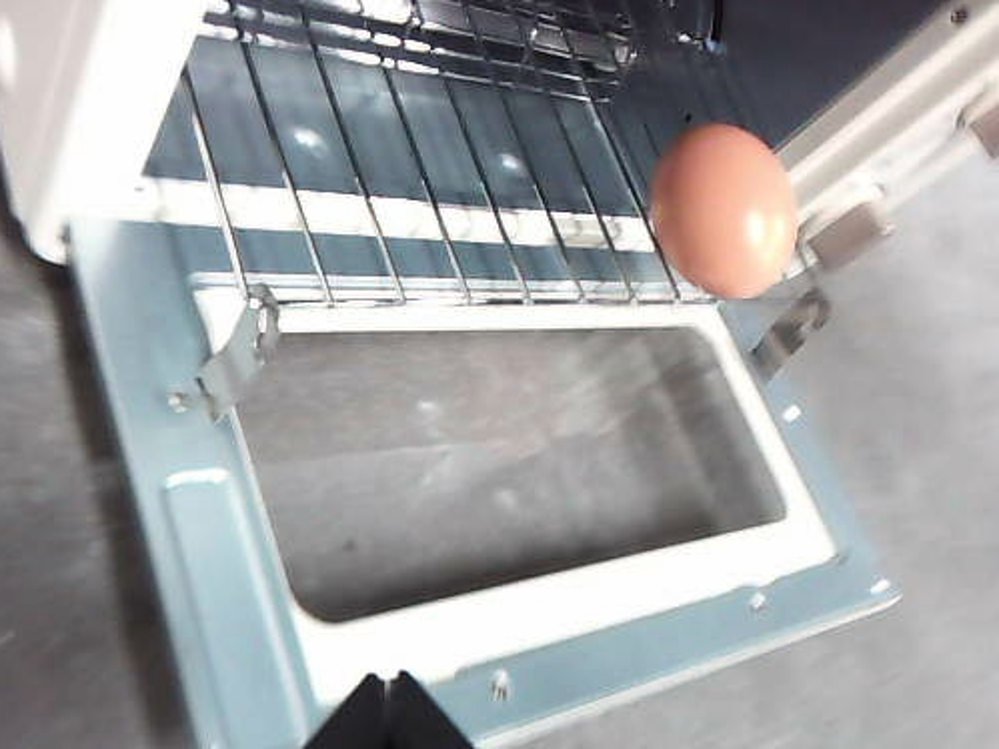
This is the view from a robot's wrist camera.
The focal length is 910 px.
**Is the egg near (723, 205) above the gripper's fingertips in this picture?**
yes

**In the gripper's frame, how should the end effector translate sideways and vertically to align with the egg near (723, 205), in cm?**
right 11.9 centimeters / up 4.8 centimeters

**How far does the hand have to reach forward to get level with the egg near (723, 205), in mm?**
about 236 millimeters

